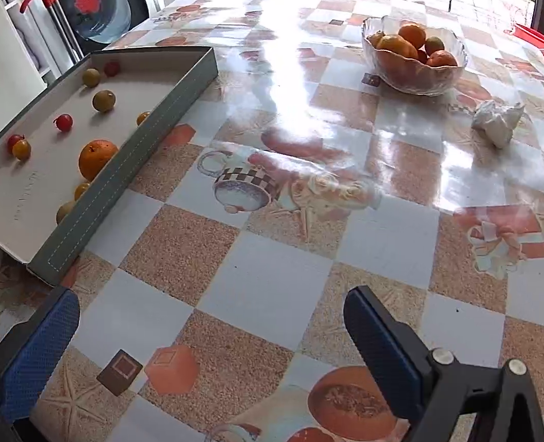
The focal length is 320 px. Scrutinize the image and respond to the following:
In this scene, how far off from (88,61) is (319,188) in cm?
37.6

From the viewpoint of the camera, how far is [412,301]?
17.8cm

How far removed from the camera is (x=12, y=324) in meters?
0.165

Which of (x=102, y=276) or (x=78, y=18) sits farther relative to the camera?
(x=78, y=18)

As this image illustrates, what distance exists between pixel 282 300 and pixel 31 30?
1444 mm

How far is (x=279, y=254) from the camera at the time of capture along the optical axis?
0.202 m

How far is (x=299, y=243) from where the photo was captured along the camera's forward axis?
205 mm

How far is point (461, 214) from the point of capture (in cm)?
20.8

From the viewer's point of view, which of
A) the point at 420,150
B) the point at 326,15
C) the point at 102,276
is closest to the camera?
the point at 102,276

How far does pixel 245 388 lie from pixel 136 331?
75mm

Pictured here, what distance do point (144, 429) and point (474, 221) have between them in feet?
0.842

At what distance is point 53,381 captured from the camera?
0.146m

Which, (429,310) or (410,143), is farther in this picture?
(410,143)

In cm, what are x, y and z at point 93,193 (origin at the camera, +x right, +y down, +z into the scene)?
(-12.8, -1.9, 20.2)

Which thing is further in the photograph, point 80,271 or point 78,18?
point 78,18

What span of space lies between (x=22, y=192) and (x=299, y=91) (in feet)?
0.987

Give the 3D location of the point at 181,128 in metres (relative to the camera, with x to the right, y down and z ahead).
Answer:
(-0.084, -0.088, 0.280)

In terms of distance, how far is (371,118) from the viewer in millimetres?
272

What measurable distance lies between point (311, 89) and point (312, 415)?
11.18 inches

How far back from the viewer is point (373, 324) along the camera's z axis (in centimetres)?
9.4

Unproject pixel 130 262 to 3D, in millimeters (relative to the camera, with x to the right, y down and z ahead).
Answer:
(-96, 30, 201)

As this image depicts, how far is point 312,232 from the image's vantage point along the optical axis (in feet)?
0.686

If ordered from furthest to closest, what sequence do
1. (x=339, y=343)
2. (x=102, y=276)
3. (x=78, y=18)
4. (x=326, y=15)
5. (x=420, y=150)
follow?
(x=78, y=18), (x=326, y=15), (x=420, y=150), (x=102, y=276), (x=339, y=343)
